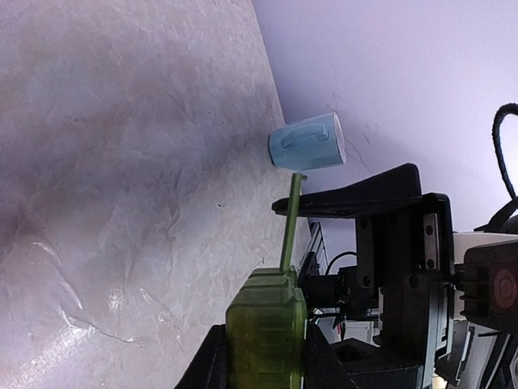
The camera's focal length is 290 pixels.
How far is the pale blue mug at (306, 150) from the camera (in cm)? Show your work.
Physical size ≈ 7.6 cm
Edges: (301, 120), (310, 169)
Size in pixels = √((310 - 301)² + (169 - 120)²) = 50 px
Depth = focal length × physical size / size in pixels = 290 × 7.6 / 50 = 44.1 cm
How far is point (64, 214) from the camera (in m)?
0.142
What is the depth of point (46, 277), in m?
0.124
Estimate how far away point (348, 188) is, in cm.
13.9
